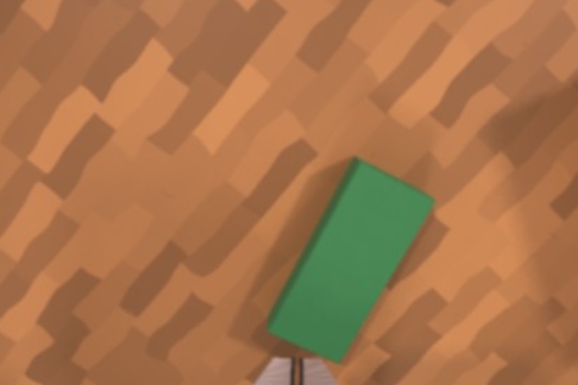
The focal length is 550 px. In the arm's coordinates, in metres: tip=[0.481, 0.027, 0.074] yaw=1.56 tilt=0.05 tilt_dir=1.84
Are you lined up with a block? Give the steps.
Block: pixel (348, 260)
Going straight down, the gripper lands at: (288, 249)
Error right in the image: about 0.023 m
Error up in the image: about 0.000 m
Image right, in the arm's axes = (cos(yaw), sin(yaw)) = (cos(1.56), sin(1.56)) = (0.011, 1.000)
Image up, in the arm's axes = (-sin(yaw), cos(yaw)) = (-1.000, 0.011)
Move = error right * image right + error up * image up = 0.023 * (0.011, 1.000) + 0.000 * (-1.000, 0.011) = (0.000, 0.023) m
Goal = tip + move = (0.481, 0.027) + (0.000, 0.023) = (0.481, 0.050) m
Length of the move = sqrt(0.000^2 + 0.023^2) = 0.023 m
Lined up (within 0.02 m)? 0.023 >= 0.02, so no
